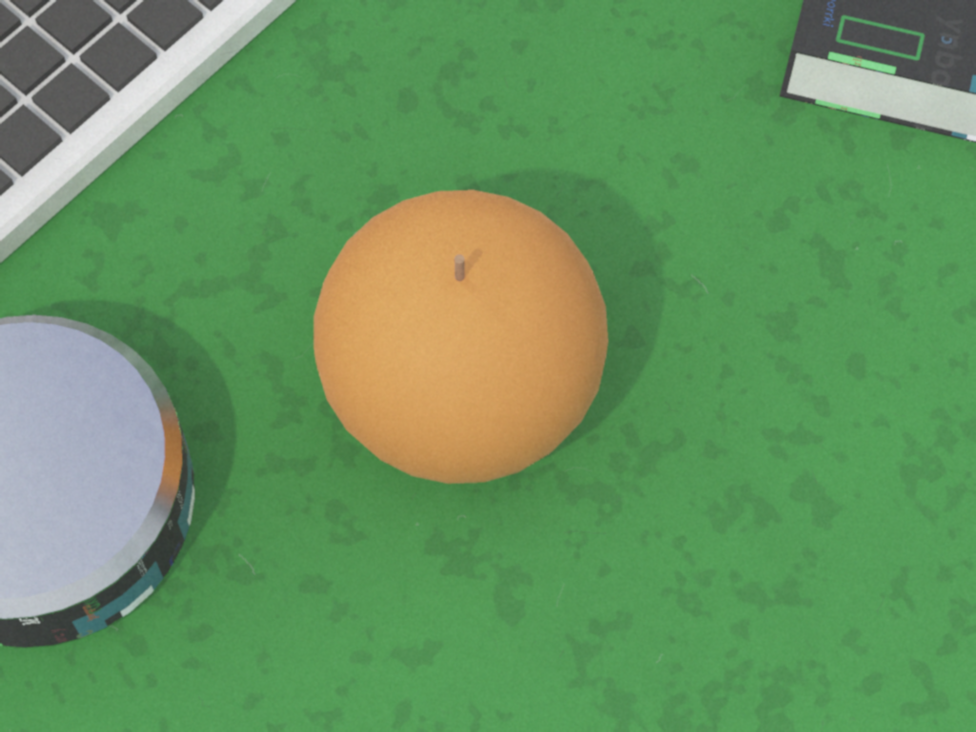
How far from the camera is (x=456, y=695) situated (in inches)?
22.24

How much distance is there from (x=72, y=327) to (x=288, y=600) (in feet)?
0.307

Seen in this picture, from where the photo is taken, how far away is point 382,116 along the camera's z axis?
0.636m

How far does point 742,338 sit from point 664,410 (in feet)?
0.104

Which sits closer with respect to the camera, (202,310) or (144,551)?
(144,551)

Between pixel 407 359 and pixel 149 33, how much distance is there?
0.157 metres

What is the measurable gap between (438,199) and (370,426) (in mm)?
62

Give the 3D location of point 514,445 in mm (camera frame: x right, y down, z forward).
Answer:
(7, 20, 545)

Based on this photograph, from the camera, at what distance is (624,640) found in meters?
0.571

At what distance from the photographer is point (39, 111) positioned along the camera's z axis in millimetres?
620

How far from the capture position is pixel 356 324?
53.9cm

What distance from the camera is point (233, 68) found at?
64.2cm

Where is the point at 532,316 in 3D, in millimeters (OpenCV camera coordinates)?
(11, -12, 535)

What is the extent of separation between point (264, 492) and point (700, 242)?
14.6 centimetres

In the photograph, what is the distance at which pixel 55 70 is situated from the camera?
625 mm

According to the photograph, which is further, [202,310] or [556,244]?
[202,310]

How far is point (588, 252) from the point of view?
618mm

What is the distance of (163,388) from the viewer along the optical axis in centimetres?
56.6

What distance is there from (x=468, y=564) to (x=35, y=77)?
19.2cm

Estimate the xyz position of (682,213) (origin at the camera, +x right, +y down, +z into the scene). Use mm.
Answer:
(57, -45, 623)

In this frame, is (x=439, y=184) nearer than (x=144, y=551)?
No
